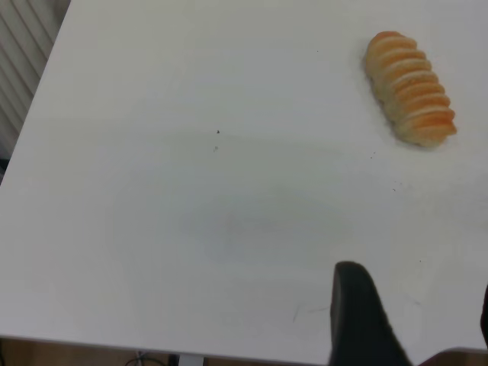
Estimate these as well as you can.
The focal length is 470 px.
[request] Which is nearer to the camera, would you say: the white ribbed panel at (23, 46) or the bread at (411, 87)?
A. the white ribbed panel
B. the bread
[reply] B
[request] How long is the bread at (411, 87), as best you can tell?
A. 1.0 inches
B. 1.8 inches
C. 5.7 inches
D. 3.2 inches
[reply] C
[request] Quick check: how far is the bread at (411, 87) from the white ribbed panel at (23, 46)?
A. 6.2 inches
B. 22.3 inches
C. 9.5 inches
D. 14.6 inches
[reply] B
